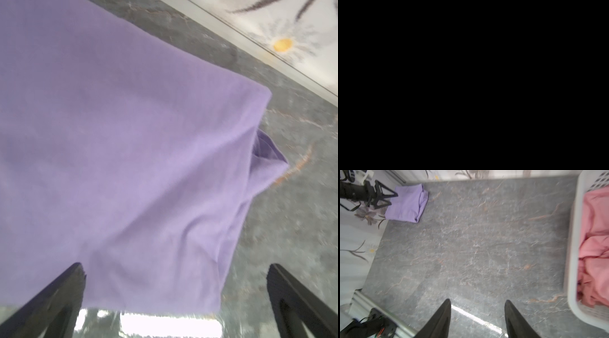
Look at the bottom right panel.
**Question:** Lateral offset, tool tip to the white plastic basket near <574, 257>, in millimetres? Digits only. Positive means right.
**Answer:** 212

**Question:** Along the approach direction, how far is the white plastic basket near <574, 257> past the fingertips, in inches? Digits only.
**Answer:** 4.7

